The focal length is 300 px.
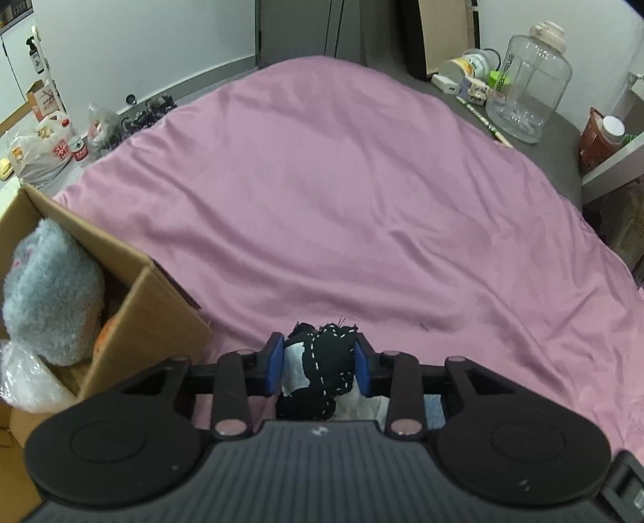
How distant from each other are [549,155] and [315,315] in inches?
18.83

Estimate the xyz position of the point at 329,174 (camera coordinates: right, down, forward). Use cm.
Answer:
(1.0, -7.8, 24.3)

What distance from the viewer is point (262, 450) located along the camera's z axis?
52 mm

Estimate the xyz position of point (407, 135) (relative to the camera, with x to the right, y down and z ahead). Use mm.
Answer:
(89, -133, 272)

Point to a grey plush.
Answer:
(52, 298)

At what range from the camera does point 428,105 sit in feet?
0.984

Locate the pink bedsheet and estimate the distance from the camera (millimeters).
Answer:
[342,181], 240 millimeters

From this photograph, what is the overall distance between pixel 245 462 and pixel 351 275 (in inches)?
6.27

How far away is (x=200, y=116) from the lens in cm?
27.5

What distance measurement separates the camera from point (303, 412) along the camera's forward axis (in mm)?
125

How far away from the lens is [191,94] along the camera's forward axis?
1058 millimetres

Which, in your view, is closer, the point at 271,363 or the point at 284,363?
the point at 271,363

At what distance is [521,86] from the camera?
1.053 ft

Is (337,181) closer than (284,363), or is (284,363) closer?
(284,363)

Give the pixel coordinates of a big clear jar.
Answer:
(527, 93)

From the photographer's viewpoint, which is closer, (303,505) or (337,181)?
(303,505)

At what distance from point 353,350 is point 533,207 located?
0.254 meters

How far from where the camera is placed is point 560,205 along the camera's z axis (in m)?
0.242

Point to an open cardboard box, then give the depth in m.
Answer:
(153, 306), 0.105 m

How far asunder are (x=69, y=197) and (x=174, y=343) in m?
0.234

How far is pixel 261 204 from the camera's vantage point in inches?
8.92
